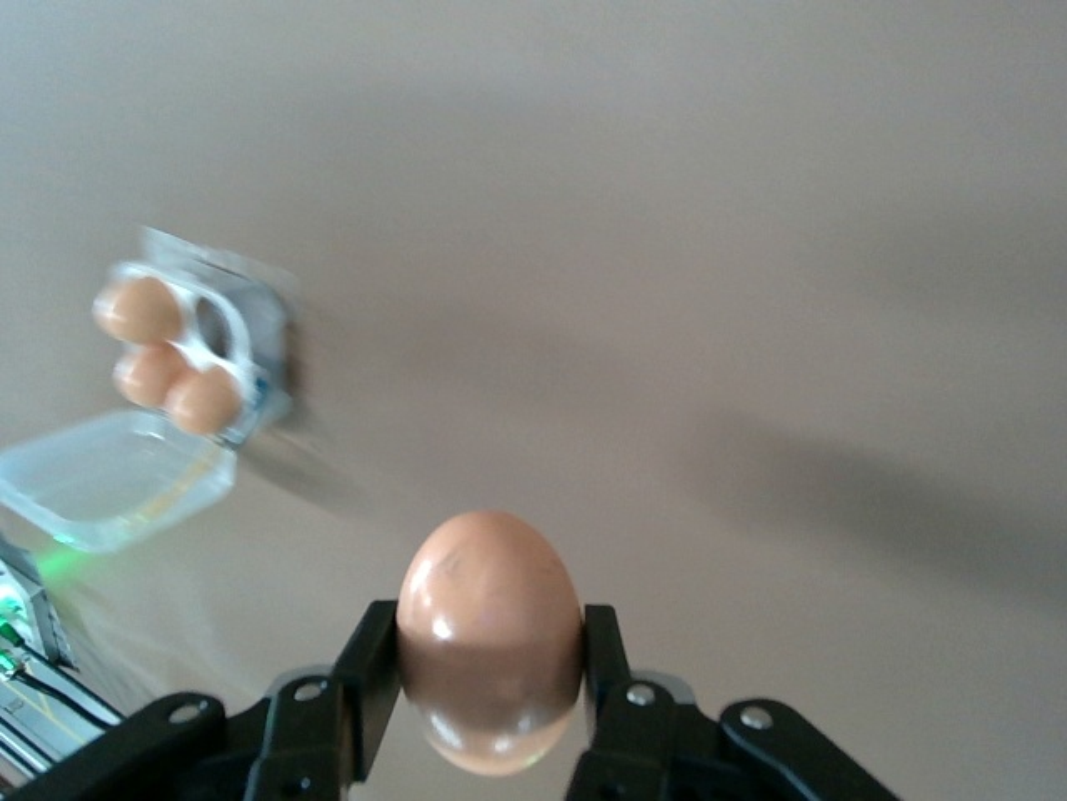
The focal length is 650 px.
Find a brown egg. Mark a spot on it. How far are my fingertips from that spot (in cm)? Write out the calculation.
Where the fingertips would meet: at (494, 638), depth ≈ 16.4 cm
Brown egg: at (135, 309), depth ≈ 36.9 cm
Forward = object depth - fingertip depth = 36.9 - 16.4 = 20.5 cm
Right of the fingertips ≈ -22.1 cm
Down from the fingertips ≈ -11.4 cm
Distance = √(forward² + right² + down²) = √(20.5² + (-22.1)² + (-11.4)²) = 32.2 cm
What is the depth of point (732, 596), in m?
0.309
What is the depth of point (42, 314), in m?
0.525
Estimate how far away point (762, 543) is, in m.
0.290
